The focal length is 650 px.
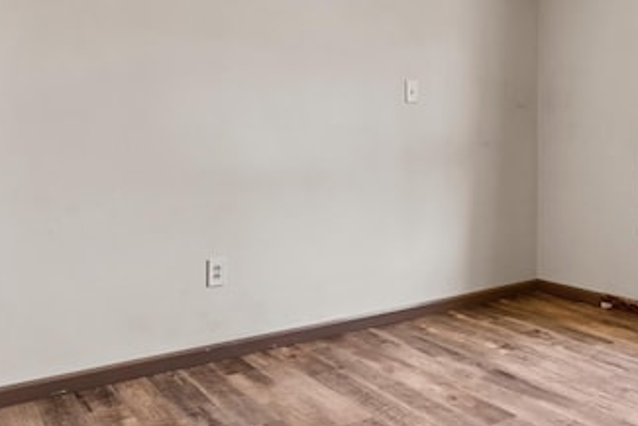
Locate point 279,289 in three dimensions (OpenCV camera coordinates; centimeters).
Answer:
(-20, 39, 348)

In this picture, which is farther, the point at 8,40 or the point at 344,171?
the point at 344,171

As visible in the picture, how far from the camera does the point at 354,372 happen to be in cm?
315

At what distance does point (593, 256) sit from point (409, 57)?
179cm

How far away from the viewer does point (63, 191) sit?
2.81 metres

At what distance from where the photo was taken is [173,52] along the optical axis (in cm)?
301

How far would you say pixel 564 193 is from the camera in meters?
4.38

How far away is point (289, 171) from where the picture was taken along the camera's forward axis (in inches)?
135

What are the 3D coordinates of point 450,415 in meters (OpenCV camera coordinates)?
(0.52, 0.79, 2.68)

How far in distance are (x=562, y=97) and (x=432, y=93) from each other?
102 cm

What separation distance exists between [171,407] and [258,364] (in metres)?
0.58

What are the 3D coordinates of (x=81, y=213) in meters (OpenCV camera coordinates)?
(-1.03, -0.01, 2.86)

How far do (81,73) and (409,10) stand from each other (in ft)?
6.40

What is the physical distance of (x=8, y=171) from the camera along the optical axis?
2.68 m

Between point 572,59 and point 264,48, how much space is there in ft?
7.20

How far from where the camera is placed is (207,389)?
2.95m

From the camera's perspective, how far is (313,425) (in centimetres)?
261

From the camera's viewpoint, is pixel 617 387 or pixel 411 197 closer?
pixel 617 387

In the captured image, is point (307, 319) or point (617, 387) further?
point (307, 319)

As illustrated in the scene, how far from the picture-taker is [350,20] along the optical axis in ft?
11.6

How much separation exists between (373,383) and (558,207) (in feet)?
7.02
